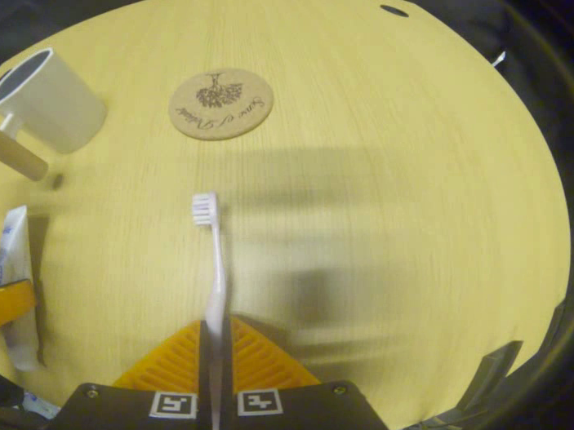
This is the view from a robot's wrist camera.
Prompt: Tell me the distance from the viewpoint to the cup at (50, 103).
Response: 4.4 inches

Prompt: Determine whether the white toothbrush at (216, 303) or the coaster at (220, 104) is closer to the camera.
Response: the white toothbrush

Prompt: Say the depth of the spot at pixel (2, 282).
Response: 3.7 inches

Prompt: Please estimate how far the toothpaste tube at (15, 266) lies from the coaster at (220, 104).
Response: 8.6 inches

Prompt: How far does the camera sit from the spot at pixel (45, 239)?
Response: 5.7 inches

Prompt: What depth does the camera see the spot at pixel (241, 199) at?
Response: 6.6 inches

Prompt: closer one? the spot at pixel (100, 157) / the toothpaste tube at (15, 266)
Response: the toothpaste tube at (15, 266)

